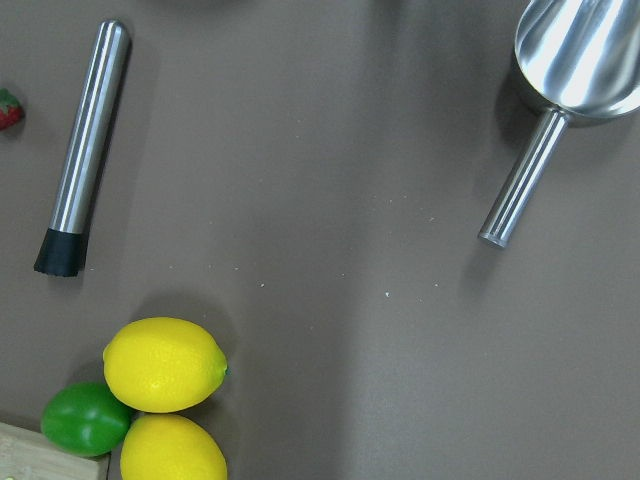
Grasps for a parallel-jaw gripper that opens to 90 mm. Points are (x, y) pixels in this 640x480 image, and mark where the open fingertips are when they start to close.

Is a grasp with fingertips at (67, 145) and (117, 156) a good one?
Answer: Yes

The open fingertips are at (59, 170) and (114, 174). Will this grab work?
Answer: Yes

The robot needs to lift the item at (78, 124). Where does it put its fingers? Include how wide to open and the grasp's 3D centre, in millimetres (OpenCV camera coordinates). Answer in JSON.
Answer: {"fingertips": [[57, 143], [127, 159]], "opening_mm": 64, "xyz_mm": [-186, -71, 376]}

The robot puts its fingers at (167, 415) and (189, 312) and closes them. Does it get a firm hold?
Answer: Yes

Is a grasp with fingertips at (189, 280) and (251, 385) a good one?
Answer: No

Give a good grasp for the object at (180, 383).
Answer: [[142, 306], [199, 414]]

